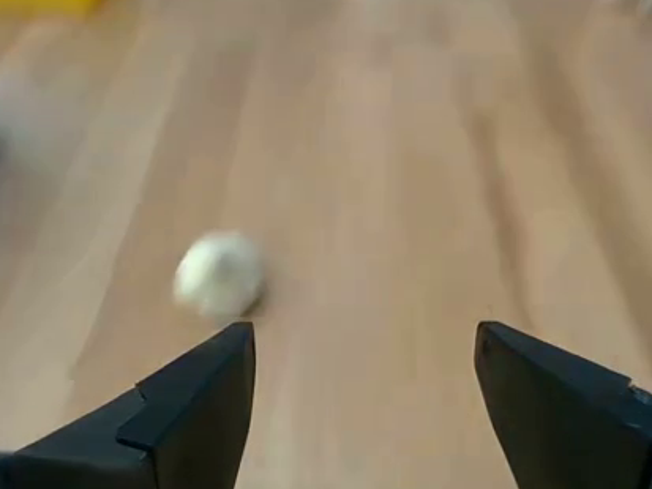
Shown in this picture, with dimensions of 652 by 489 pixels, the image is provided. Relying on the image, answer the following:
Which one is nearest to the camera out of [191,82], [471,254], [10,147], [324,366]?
[324,366]

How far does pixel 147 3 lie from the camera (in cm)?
42.2

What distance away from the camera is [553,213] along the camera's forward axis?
0.855 ft

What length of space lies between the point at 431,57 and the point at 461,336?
0.715 ft

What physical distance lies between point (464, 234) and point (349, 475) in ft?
0.424

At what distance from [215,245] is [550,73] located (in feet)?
0.832

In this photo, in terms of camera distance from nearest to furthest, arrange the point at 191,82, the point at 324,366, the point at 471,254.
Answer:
1. the point at 324,366
2. the point at 471,254
3. the point at 191,82

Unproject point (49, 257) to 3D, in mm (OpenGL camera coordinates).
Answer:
(-138, -7, -252)

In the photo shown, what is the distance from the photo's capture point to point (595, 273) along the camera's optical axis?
23.6cm

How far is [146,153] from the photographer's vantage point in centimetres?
30.1

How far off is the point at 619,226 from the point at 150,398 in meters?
0.252

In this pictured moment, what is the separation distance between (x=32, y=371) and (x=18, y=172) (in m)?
0.137

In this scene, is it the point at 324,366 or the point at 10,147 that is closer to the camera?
the point at 324,366

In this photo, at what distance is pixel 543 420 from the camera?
80 millimetres

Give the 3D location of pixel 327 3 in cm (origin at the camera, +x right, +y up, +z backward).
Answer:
(0.1, 19.0, -41.2)

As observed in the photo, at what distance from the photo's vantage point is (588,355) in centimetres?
20.9

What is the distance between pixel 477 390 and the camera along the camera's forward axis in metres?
0.201

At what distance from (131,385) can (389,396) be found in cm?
10.5

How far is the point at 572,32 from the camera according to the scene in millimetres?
373

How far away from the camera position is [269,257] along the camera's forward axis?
0.814 ft

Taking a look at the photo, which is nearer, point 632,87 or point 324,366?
point 324,366

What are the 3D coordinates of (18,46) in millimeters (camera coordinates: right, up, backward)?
(-233, 149, -387)

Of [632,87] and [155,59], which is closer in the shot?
[632,87]
